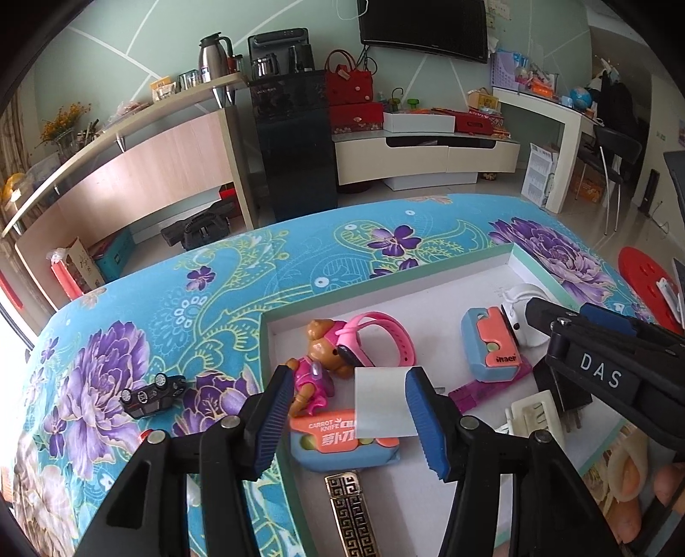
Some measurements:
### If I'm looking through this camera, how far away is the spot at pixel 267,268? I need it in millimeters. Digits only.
294

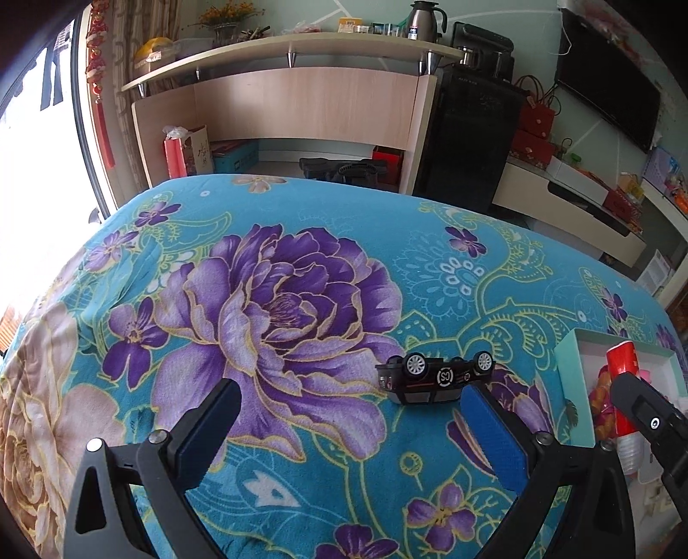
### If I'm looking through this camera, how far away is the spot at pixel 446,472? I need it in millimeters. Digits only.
118

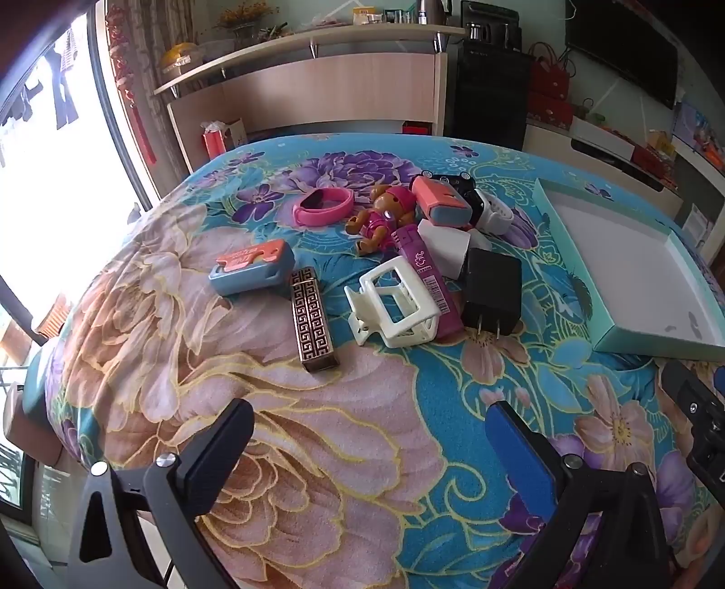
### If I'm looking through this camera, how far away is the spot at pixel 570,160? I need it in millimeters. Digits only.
953

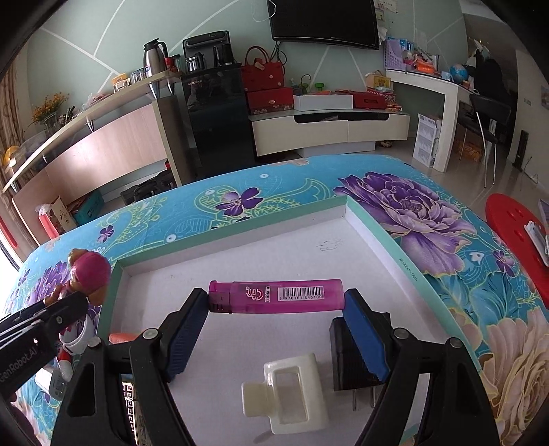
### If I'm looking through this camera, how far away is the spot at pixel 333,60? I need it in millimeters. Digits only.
1186

